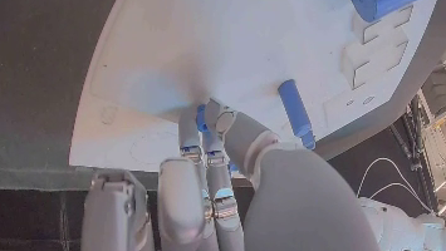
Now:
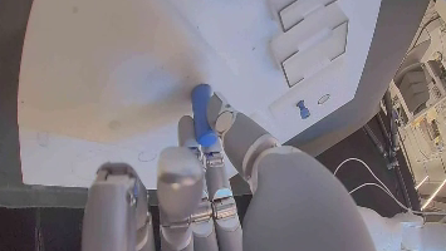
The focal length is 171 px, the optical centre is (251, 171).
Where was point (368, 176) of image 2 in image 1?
[396, 176]
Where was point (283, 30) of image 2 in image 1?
[361, 43]
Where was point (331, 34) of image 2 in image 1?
[393, 50]
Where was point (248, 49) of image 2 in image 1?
[327, 53]
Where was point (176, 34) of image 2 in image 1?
[281, 29]
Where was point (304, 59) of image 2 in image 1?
[370, 68]
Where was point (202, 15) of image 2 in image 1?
[306, 18]
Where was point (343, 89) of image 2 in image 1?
[384, 93]
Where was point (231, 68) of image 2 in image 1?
[310, 67]
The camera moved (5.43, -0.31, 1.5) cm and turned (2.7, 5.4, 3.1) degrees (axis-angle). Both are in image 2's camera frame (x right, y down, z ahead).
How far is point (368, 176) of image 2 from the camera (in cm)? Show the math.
In image 1: (396, 176)
Lens distortion: too large to triangulate
Depth ≈ 67.6 cm
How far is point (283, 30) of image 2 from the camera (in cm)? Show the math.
In image 1: (361, 43)
Lens distortion: too large to triangulate
Depth ≈ 10.7 cm
